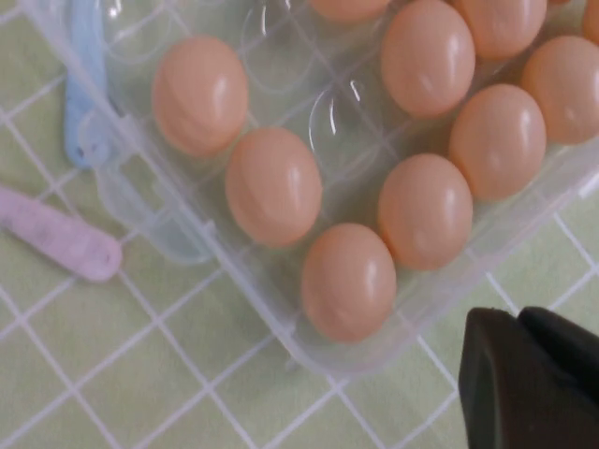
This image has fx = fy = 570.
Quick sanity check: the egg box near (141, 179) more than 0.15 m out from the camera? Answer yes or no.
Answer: Yes
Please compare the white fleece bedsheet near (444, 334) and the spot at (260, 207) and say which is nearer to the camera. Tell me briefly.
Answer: This photo doesn't show any white fleece bedsheet.
